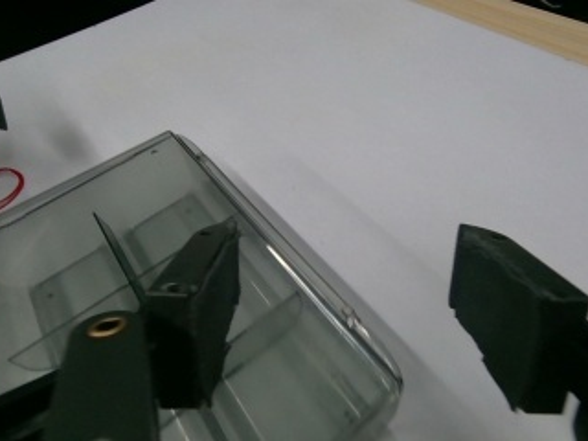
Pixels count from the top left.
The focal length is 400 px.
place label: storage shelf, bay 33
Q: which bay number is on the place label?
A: bay 33
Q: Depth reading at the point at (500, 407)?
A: 0.16m.
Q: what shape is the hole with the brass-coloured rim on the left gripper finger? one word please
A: round
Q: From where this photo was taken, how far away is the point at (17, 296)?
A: 0.24m.
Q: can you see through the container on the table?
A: yes, it's see-through.
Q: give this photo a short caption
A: gripper over a clear divided container
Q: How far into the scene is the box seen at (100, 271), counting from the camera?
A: 0.24m.
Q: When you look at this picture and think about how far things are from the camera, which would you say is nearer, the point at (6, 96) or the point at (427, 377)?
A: The point at (427, 377).
